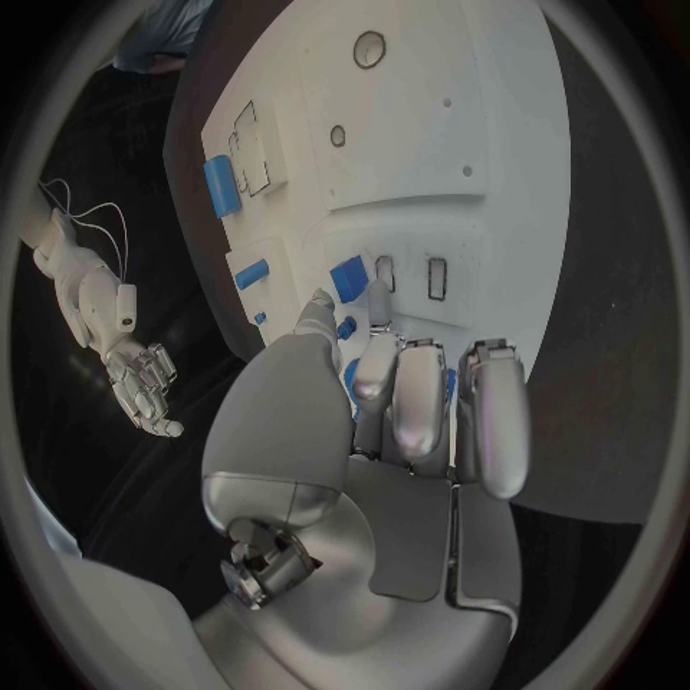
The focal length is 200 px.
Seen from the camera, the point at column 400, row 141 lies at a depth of nine centimetres.
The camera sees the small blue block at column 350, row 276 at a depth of thirteen centimetres.
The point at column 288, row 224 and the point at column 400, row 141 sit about twelve centimetres from each other.
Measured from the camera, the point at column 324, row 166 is twelve centimetres away.
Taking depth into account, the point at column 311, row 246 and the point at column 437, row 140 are twelve centimetres apart.
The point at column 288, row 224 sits seventeen centimetres from the camera.
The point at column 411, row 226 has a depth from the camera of eleven centimetres.
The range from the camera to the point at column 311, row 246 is seventeen centimetres.
